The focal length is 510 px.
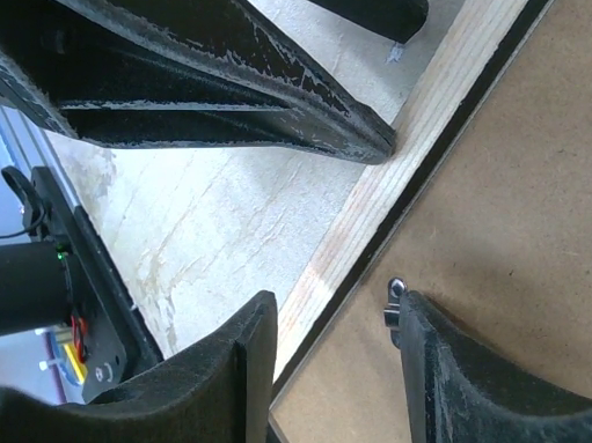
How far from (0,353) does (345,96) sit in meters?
0.604

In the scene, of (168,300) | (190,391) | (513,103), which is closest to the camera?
(190,391)

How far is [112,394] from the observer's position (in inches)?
3.02

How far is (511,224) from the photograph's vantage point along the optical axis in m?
0.124

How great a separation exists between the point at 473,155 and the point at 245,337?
2.98 inches

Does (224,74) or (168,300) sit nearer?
(224,74)

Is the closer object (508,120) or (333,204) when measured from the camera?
(508,120)

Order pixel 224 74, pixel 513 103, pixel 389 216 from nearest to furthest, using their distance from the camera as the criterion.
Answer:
pixel 224 74, pixel 513 103, pixel 389 216

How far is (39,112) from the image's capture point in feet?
0.388

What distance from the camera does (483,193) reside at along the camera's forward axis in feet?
0.424

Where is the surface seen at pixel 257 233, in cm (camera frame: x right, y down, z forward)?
(-1.6, 0.5, 22.3)

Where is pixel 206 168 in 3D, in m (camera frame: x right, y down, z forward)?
(-0.042, -0.025, 0.250)

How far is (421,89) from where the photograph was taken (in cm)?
13.1

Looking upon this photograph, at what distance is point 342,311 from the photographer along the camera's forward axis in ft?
0.567

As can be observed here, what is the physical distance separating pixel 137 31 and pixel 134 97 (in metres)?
0.037

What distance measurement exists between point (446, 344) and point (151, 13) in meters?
0.077

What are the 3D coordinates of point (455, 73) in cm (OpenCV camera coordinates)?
(4.0, -3.7, 12.3)

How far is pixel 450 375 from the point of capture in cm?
8.1

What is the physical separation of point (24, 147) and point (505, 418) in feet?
1.666

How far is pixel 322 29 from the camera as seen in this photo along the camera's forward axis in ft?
0.599

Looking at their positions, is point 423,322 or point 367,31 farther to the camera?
point 367,31

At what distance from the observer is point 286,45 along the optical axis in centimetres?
10.3

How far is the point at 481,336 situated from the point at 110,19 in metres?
0.113
